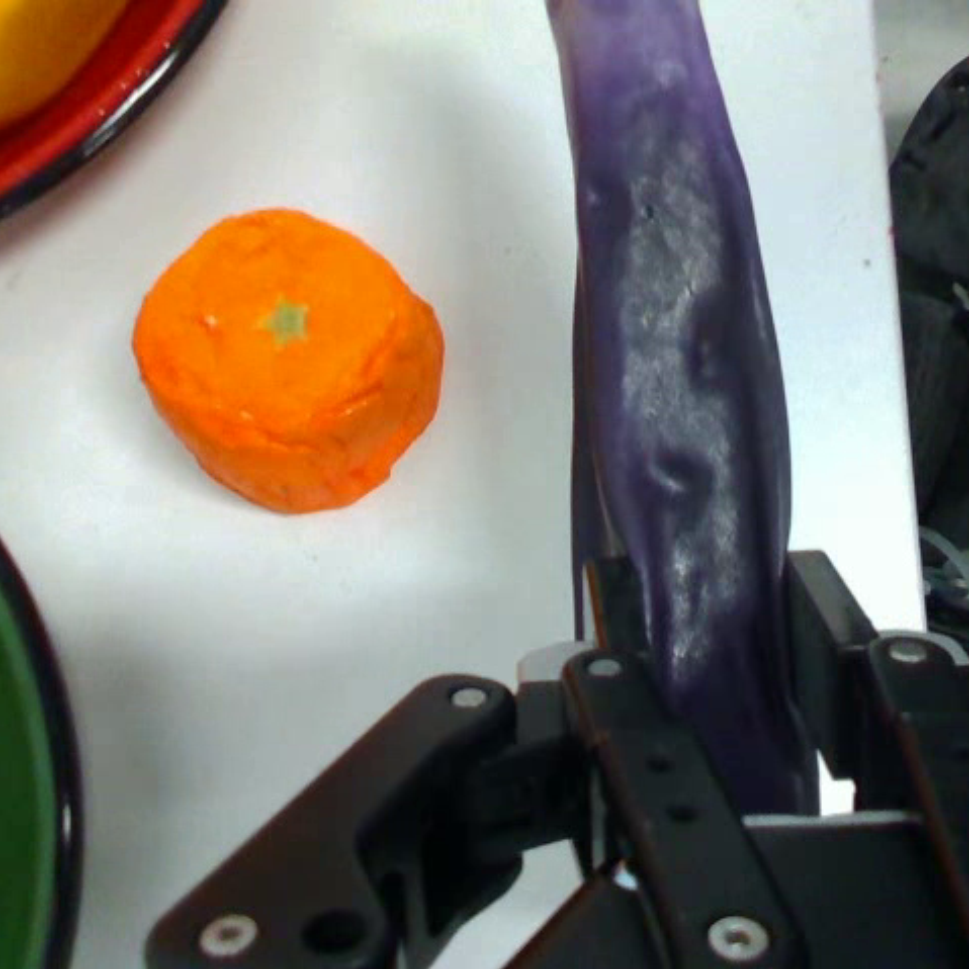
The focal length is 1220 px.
Tell me if the orange would slide into a 10 centimeters opening without touching the sides. yes
Say which is nearer to the lens: the purple eggplant or the orange. Reply in plain English. The purple eggplant is nearer.
